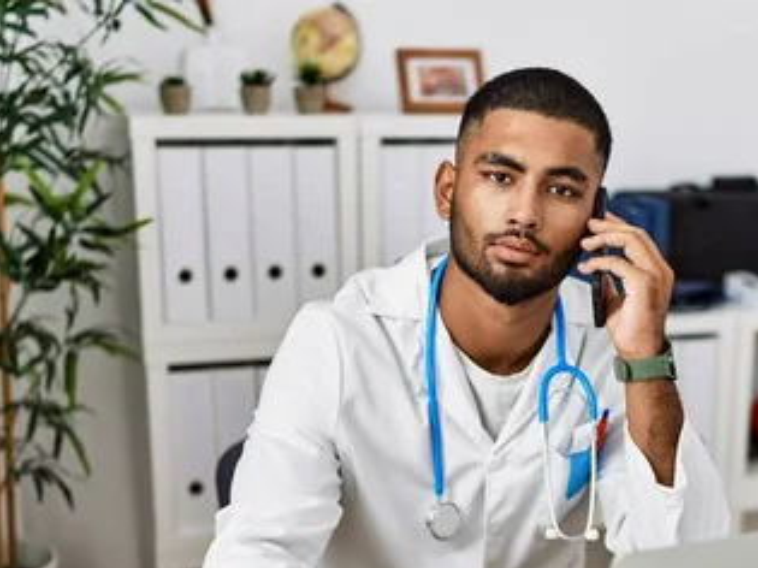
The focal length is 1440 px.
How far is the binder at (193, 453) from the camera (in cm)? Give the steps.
Edge pixels: (191, 371), (195, 535)
Physical size ~ 33.2 cm
Size in pixels = sqrt((195 - 191)**2 + (535 - 371)**2) = 164 px
Distance from the camera = focal length * physical size / size in pixels = 1440 * 33.2 / 164 = 291.5 cm
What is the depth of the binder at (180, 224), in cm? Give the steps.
Edge pixels: (179, 146), (185, 323)
Physical size ~ 34.5 cm
Size in pixels = sqrt((185 - 179)**2 + (323 - 146)**2) = 177 px
Distance from the camera = focal length * physical size / size in pixels = 1440 * 34.5 / 177 = 280.7 cm
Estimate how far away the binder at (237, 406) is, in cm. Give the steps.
Edge pixels: (218, 372), (218, 457)
Physical size ~ 17.4 cm
Size in pixels = 457 - 372 = 85 px
Distance from the camera = focal length * physical size / size in pixels = 1440 * 17.4 / 85 = 294.8 cm
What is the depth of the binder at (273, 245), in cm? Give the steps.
Edge pixels: (273, 147), (278, 322)
Physical size ~ 34.8 cm
Size in pixels = sqrt((278 - 273)**2 + (322 - 147)**2) = 175 px
Distance from the camera = focal length * physical size / size in pixels = 1440 * 34.8 / 175 = 286.4 cm
